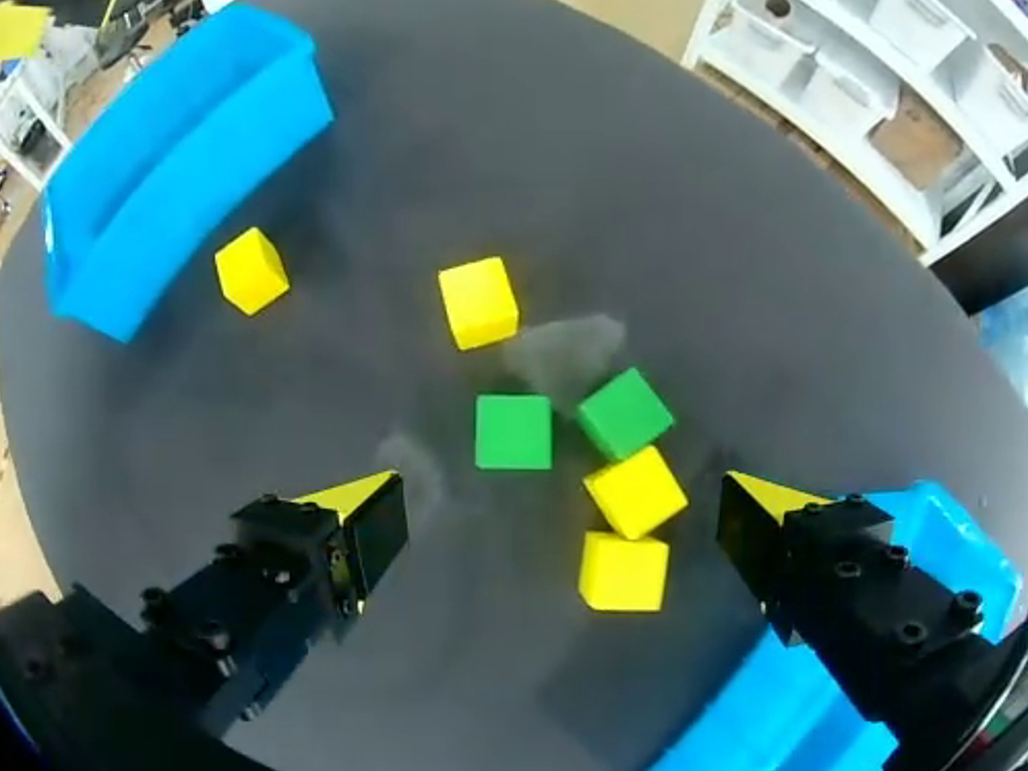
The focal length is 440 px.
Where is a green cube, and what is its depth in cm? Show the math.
Pixel: (621, 414)
Endpoints: (592, 440), (655, 393)
Apparent size = √((655 - 592)² + (440 - 393)²) = 79 px
True size ≈ 3.3 cm
Distance from the camera = focal length · true size / apparent size = 440 · 3.3 / 79 = 18.4 cm
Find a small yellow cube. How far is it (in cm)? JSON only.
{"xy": [249, 267], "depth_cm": 17.7}
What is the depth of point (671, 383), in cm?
21.3
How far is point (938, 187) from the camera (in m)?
1.115
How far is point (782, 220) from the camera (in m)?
0.257
